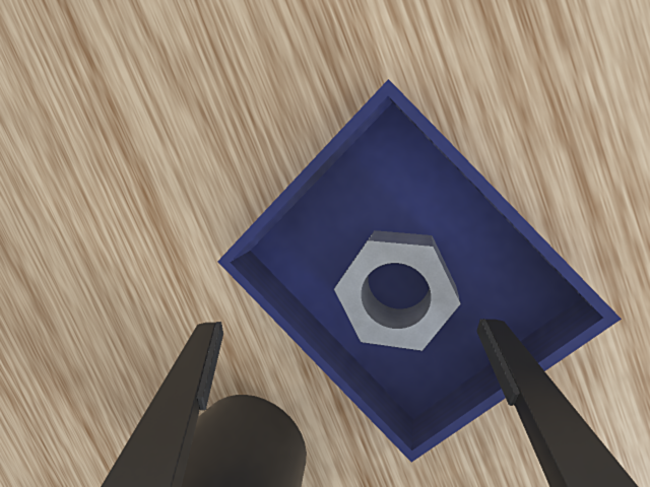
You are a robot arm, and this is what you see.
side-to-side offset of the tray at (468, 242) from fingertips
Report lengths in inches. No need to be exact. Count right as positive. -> 2
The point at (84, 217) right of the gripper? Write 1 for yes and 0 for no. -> 0
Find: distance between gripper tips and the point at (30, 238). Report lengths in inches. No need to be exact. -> 7
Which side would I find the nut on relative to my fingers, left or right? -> right
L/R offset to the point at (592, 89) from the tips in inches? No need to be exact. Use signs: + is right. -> 3
